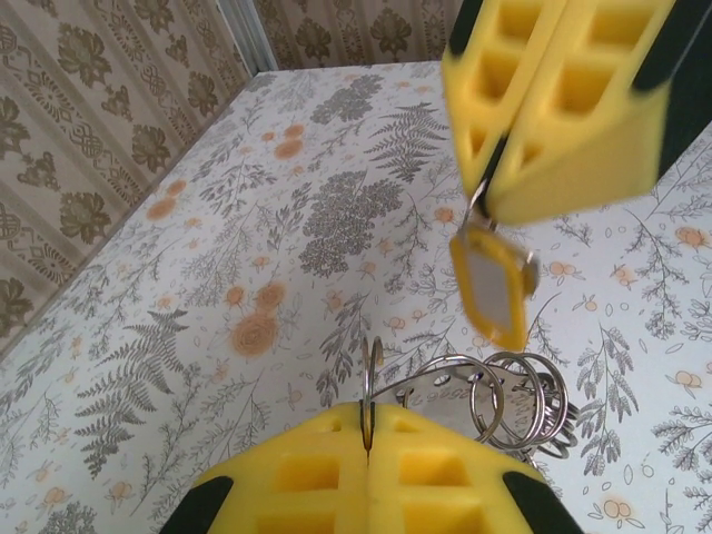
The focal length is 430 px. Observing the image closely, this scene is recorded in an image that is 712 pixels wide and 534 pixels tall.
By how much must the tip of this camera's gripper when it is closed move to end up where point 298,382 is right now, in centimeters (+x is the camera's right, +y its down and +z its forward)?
(-5.1, 5.8, 25.5)

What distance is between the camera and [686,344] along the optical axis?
0.294 metres

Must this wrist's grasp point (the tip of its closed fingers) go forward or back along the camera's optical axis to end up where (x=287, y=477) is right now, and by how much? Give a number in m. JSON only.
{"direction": "back", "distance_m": 0.021}

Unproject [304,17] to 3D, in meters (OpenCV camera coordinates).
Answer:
(-0.092, -0.415, 0.713)

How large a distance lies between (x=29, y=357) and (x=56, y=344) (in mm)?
28

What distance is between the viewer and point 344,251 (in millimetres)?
429

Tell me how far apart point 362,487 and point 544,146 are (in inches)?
2.94

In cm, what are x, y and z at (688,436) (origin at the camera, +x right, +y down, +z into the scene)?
(19.9, 10.2, 26.0)

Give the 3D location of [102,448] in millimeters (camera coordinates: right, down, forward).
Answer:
(-211, 149, 352)

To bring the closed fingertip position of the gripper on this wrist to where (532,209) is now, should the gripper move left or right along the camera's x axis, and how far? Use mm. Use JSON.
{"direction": "right", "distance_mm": 39}

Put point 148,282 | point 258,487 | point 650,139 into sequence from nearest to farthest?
point 258,487 → point 650,139 → point 148,282

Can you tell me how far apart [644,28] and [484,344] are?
0.893 feet

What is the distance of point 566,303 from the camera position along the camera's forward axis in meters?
0.335

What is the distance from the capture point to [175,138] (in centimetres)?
66.3

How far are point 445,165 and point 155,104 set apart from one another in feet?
1.437

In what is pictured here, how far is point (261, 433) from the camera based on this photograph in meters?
0.328

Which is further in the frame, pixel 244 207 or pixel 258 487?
pixel 244 207

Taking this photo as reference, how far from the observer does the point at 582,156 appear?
0.292 feet

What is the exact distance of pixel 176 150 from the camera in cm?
66.8

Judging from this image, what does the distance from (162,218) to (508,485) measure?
0.557 metres

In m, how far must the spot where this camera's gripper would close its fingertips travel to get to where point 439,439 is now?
0.024

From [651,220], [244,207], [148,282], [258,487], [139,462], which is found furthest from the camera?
[244,207]

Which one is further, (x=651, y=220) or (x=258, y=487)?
(x=651, y=220)

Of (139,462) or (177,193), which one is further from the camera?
(177,193)

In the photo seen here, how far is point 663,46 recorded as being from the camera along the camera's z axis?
78mm

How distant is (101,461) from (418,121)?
48.1 cm

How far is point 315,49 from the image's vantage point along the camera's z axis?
751 millimetres
